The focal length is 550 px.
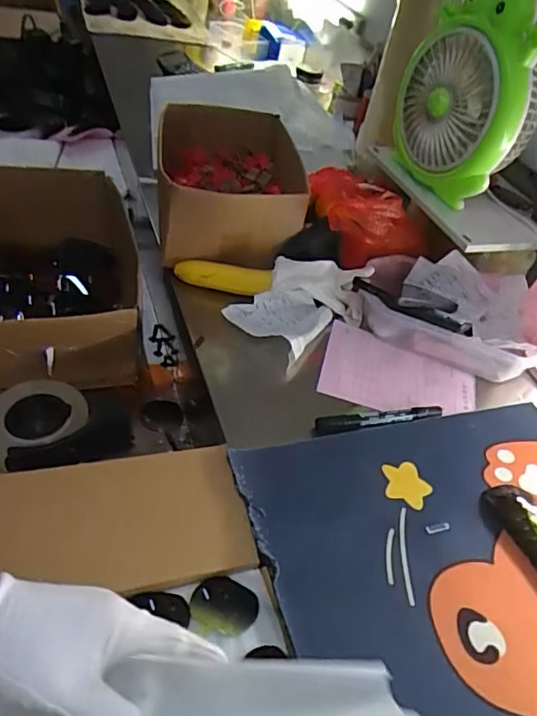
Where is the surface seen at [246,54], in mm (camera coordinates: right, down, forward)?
(-68, -936, 1699)

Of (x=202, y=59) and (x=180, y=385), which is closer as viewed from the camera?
(x=180, y=385)

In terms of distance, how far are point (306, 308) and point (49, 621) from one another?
22.07 inches

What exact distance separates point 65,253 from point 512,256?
30.58 inches

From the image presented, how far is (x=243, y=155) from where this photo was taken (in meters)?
1.043

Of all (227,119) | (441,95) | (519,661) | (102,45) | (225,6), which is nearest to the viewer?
(519,661)

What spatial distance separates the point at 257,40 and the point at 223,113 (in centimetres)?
89.3

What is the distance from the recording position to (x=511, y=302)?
0.787 m

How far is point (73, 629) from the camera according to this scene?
312 millimetres

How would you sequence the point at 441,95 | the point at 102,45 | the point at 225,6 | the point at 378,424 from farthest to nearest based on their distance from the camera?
1. the point at 225,6
2. the point at 102,45
3. the point at 441,95
4. the point at 378,424

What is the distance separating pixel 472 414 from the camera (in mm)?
707

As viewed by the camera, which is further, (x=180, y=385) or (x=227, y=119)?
(x=227, y=119)

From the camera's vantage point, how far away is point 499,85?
69.8 centimetres

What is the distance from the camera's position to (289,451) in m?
0.615

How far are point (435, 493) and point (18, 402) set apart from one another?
522 millimetres

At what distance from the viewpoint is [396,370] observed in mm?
726

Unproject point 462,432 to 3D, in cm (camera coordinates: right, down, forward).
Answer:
(23.9, 9.2, 67.8)

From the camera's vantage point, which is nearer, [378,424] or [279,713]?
[279,713]

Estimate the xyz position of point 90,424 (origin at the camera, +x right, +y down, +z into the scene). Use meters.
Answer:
(-0.233, 0.087, 0.719)

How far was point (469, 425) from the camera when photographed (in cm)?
69.0

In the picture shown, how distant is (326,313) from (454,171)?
0.268m

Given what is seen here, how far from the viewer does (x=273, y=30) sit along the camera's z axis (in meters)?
1.753

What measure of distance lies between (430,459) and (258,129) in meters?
0.690
